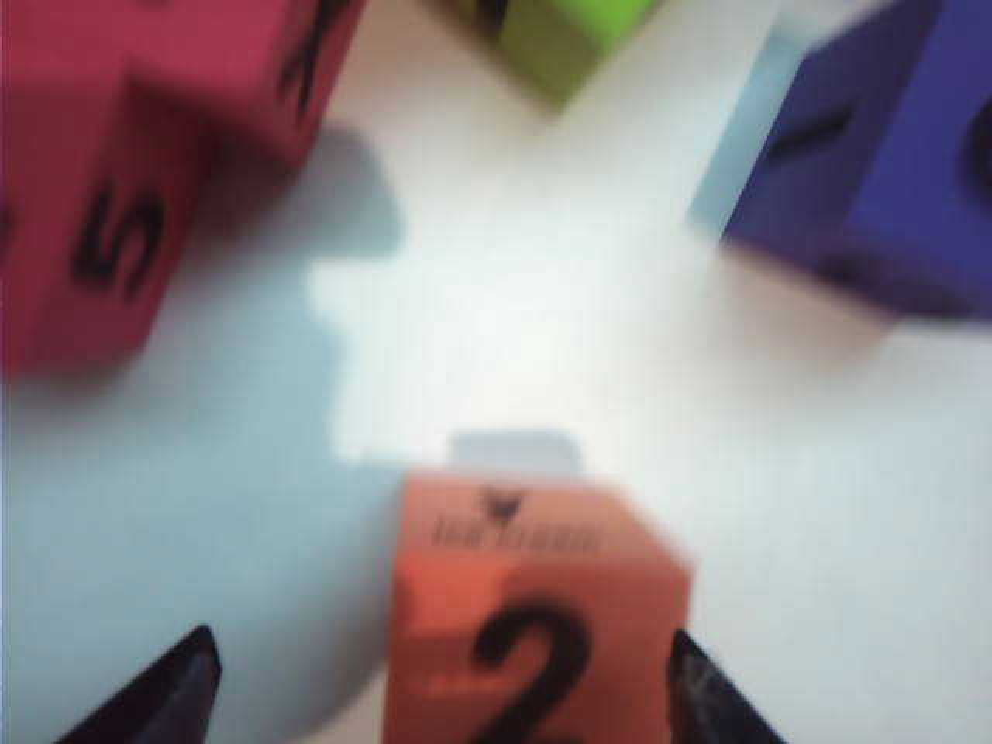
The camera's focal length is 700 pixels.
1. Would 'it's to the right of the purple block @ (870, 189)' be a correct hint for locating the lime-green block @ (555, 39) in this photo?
no
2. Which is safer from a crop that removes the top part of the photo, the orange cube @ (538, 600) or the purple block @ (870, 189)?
the orange cube
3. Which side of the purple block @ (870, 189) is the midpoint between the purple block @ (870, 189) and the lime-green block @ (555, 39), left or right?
left
